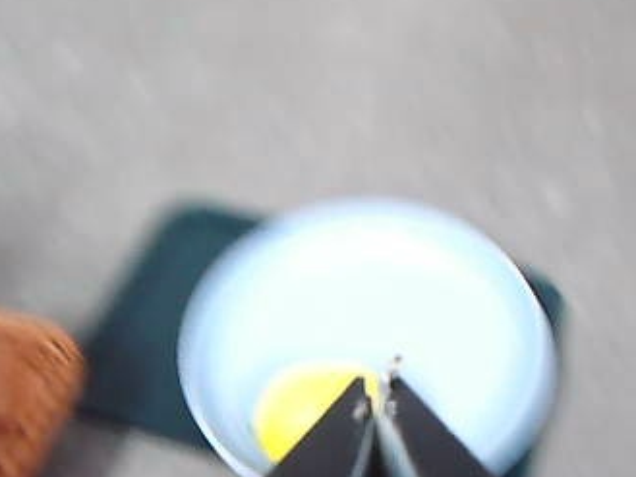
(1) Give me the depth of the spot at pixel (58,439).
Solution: 495 mm
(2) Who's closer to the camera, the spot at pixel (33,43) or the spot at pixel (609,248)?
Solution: the spot at pixel (609,248)
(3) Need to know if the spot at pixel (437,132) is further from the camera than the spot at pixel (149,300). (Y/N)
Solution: Y
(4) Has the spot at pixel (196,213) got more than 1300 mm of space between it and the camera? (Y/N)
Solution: N
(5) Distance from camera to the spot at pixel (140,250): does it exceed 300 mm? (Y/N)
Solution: Y
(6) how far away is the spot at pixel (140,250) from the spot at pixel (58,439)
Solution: 136 mm
